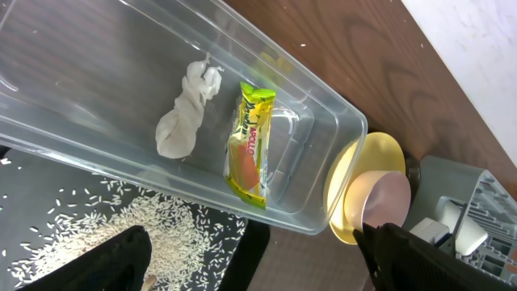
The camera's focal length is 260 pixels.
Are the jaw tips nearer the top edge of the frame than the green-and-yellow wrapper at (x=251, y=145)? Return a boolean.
false
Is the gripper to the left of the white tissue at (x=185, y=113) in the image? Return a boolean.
false
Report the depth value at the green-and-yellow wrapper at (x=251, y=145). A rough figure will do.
261 millimeters
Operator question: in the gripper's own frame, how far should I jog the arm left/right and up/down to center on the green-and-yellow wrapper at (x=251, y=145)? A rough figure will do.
8 millimeters left, 42 millimeters down
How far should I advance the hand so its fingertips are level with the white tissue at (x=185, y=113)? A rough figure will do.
165 millimeters
